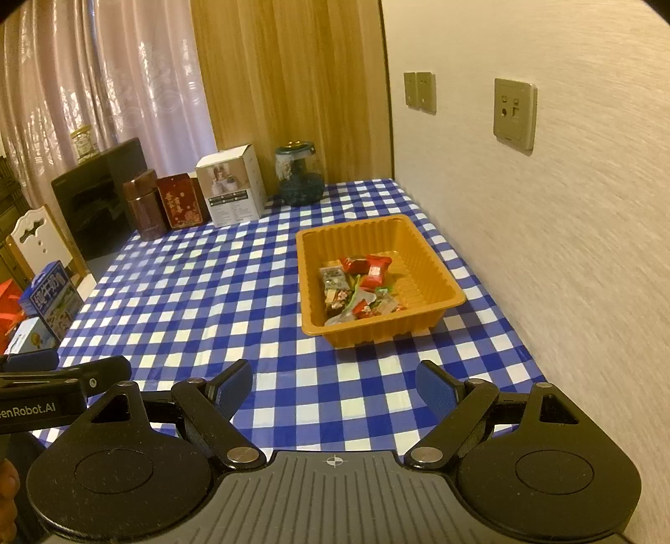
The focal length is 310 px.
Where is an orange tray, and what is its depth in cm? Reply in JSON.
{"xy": [424, 286], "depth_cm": 49.0}
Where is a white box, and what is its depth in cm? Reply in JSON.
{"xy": [229, 176], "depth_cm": 72.7}
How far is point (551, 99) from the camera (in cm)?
23.2
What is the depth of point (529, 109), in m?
0.27
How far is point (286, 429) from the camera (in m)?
0.34
